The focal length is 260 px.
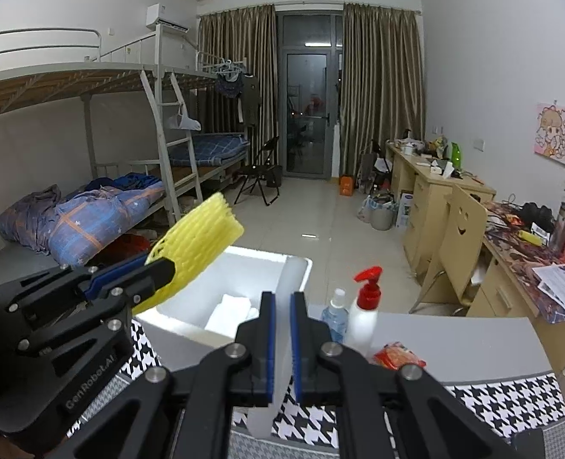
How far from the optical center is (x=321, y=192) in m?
3.379

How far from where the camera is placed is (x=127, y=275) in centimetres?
13.0

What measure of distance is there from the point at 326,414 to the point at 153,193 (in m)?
1.806

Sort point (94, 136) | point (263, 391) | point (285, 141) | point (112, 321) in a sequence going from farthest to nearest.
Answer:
1. point (285, 141)
2. point (94, 136)
3. point (112, 321)
4. point (263, 391)

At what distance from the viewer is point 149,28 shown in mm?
2182

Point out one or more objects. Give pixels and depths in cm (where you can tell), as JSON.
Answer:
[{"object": "white foam box", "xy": [269, 261], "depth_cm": 36.2}, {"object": "thin white foam sheet", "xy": [289, 282], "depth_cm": 13.0}, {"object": "houndstooth mat", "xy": [494, 406]}, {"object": "red packet", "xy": [398, 357], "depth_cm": 34.9}, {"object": "grey table", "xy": [452, 342], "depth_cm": 38.1}, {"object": "yellow sleeve", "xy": [197, 236], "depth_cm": 16.3}]

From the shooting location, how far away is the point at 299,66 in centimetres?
325.3

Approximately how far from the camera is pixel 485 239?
763 millimetres

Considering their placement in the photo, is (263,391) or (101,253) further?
(101,253)

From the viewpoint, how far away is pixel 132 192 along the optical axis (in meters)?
1.561

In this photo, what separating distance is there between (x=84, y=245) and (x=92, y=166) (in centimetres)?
150.2

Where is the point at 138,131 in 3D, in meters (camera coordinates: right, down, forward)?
(-1.679, -1.146, 2.553)

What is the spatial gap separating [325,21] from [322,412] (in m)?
4.163

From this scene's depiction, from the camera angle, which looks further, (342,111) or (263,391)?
(342,111)

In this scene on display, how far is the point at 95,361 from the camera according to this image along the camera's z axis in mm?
73

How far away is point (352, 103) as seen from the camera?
3.173 meters

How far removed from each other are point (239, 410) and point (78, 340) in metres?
0.296

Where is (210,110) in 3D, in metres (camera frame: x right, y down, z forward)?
(-1.100, -1.831, 3.602)
